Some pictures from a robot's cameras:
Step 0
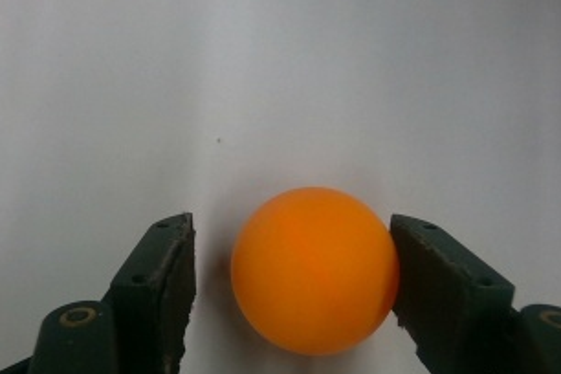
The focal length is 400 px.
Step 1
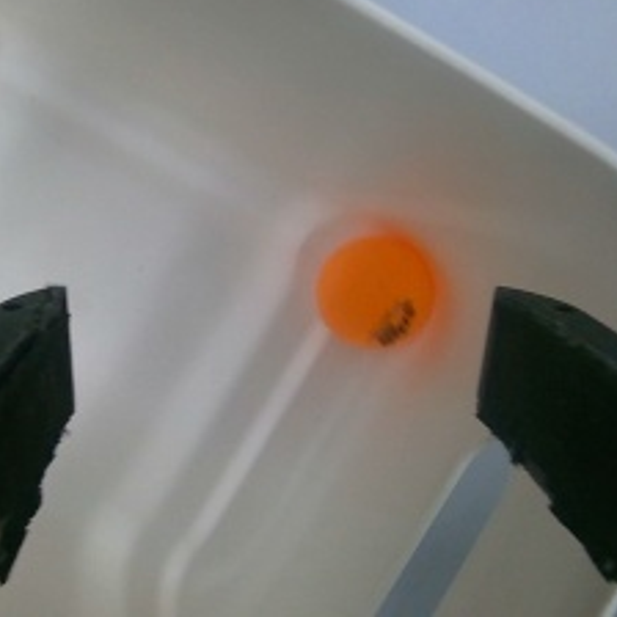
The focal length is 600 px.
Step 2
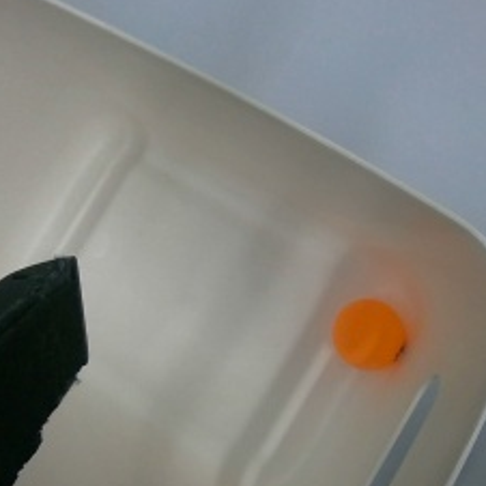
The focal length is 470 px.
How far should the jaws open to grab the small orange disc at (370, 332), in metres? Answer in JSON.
{"answer_m": 0.043}
